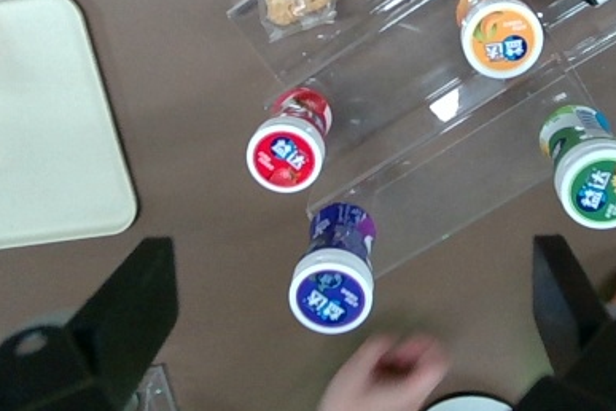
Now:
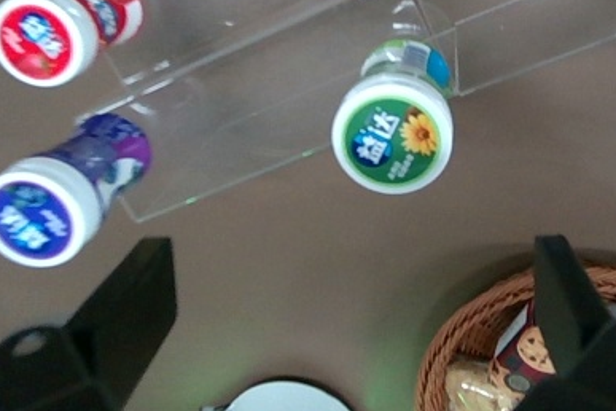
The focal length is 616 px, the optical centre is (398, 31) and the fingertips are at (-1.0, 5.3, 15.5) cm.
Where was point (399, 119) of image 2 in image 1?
[610, 174]
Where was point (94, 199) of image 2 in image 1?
[369, 273]
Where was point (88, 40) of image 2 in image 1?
[321, 149]
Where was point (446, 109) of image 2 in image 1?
out of view
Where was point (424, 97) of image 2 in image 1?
out of view
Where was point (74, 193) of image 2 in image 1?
[359, 272]
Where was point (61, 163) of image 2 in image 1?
[341, 250]
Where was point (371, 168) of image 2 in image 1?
[592, 212]
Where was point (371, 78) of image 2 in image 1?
[580, 146]
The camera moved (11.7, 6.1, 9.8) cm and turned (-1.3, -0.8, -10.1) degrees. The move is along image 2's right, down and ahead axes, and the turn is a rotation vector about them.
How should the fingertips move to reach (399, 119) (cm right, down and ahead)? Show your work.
Match in image 1: (610, 174)
Lens distortion: small
With the camera's turn undone = (610, 174) rotated by (1.3, 0.8, 10.1) degrees = (591, 196)
Shift in x = 591 - 399 = 192 px
Pixels from centre = 591 - 398 = 193 px
Depth = (focal length × move right - pixels from centre × move ahead) / shift = (616 × 11.7 - 193 × 9.8) / 192 = (7207.2 - 1891.4) / 192 = 5315.8 / 192 = 27.7 cm
Right of the camera = (x - centre x) × depth / focal length = (399 - 398) × 27.7 / 616 = 0.0 cm
Down from the camera = (y - centre y) × depth / focal length = (119 - 31) × 27.7 / 616 = 4.0 cm
Offset = (right, down, depth) - fingertips = (0.0, 4.0, 27.7) - (-1.0, 5.3, 15.5) = (1.0, -1.3, 12.2) cm
Between the fingers? no
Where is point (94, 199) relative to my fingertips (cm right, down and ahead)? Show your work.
Match in image 1: (369, 273)
Lens distortion: small
With the camera's turn undone = (369, 273) rotated by (1.3, 0.8, 10.1) degrees = (337, 249)
Shift in x = 337 - 94 = 243 px
Pixels from centre = 337 - 398 = -61 px
Depth = (focal length × move right - pixels from centre × move ahead) / shift = (616 × 11.7 - (-61) × 9.8) / 243 = (7207.2 - (-597.8)) / 243 = 7805 / 243 = 32.1 cm
Right of the camera ≈ -16.0 cm
Down from the camera ≈ 8.9 cm
Offset = (right, down, depth) - fingertips = (-16.0, 8.9, 32.1) - (-1.0, 5.3, 15.5) = (-15.0, 3.6, 16.6) cm
Between the fingers? no
